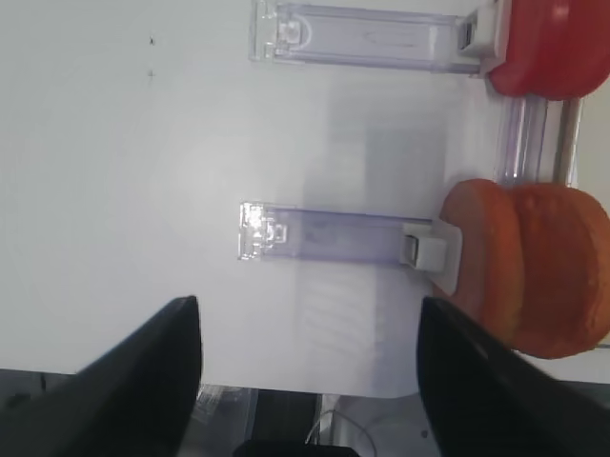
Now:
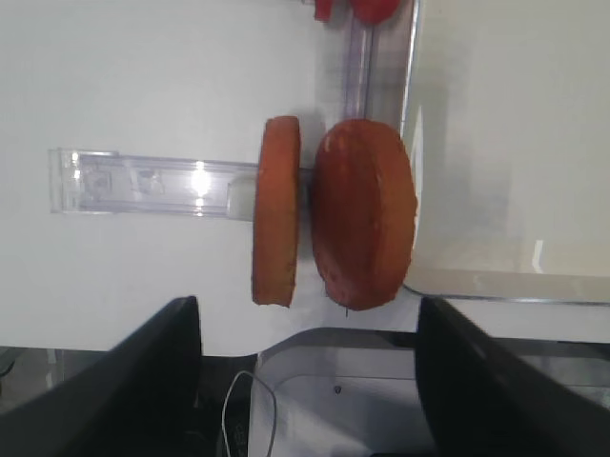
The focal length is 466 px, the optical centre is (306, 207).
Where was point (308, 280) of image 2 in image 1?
hidden
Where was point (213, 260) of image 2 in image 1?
[375, 305]
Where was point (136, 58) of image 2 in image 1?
[321, 125]
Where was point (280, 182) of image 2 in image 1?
[510, 242]
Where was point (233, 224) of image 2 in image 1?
[396, 272]
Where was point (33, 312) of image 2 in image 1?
[209, 351]
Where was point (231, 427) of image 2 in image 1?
out of view
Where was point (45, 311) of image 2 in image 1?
[219, 350]
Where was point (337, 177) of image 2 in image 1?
[525, 234]
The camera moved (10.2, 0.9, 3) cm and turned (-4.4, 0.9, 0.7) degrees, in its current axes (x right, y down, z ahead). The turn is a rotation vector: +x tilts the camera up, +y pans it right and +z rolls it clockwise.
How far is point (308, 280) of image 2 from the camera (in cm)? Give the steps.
In image 1: hidden, so can't triangulate
Depth by eye ~ 30.2 cm
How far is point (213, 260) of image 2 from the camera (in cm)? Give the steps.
In image 1: (375, 305)
Lens distortion: small
Corrected for the turn = (375, 305) rotated by (4.4, -0.9, -0.7) degrees = (368, 267)
Shift in x = 368 - 213 = 155 px
Pixels from centre = 368 - 306 = 62 px
Depth = (focal length * move right - pixels from centre * move ahead) / shift = (466 * 10.2 - 62 * 3) / 155 = (4753.2 - 186) / 155 = 4567.2 / 155 = 29.5 cm
